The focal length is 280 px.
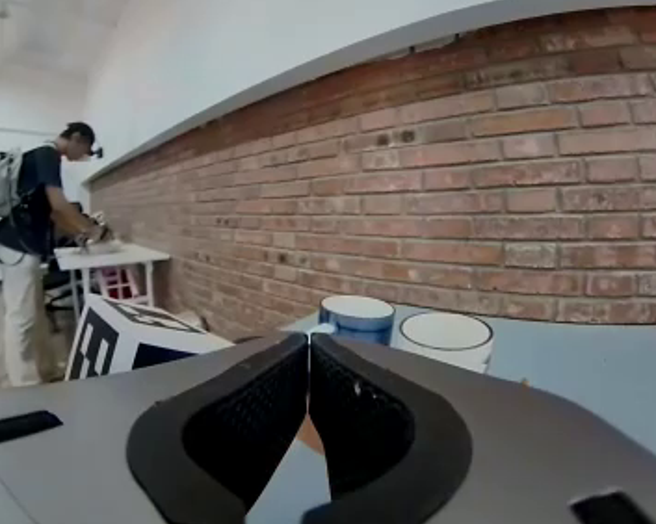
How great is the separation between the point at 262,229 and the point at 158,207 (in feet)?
3.33

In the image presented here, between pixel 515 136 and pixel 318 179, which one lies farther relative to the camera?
pixel 318 179

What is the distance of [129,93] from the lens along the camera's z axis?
149.1 centimetres

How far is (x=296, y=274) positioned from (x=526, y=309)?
661 mm

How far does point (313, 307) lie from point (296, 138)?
555 mm

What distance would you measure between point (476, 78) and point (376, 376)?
0.70 meters

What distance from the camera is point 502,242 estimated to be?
1.883 ft

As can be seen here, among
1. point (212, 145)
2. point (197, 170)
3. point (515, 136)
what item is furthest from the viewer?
point (197, 170)

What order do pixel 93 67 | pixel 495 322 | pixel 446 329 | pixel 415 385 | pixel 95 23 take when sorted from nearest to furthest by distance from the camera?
pixel 415 385 < pixel 446 329 < pixel 495 322 < pixel 95 23 < pixel 93 67

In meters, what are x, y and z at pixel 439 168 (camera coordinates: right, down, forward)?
(0.268, -0.214, 0.620)

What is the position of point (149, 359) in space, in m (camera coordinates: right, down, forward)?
(-0.080, 0.048, 0.115)

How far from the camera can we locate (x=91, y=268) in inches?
50.79

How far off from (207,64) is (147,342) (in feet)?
3.92

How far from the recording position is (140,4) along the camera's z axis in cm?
137.8

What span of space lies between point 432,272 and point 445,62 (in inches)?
20.36

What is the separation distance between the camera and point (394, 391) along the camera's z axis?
0.253ft

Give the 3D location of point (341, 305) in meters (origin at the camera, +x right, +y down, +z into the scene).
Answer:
(0.014, 0.047, 0.307)

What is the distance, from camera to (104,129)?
1.94 metres

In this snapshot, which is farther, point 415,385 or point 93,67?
point 93,67

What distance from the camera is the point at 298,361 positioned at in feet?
0.35

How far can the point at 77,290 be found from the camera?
6.029 ft

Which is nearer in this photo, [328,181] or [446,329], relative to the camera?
[446,329]

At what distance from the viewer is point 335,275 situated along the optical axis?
2.786 ft
